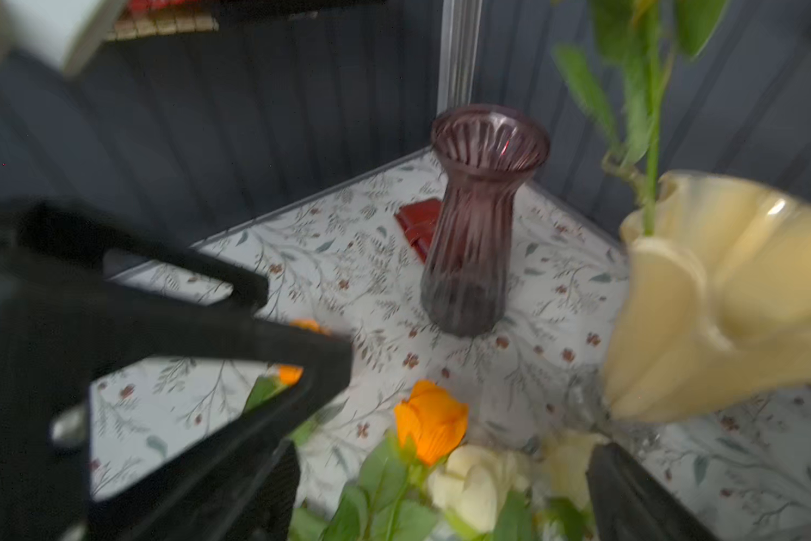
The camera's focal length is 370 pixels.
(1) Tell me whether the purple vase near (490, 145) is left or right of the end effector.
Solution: right
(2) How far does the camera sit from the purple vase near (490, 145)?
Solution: around 32.2 cm
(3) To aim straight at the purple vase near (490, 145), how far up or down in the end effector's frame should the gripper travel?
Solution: 2.3 cm up
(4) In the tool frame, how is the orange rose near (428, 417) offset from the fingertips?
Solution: 1.7 cm to the left, 16.1 cm down and 15.2 cm forward
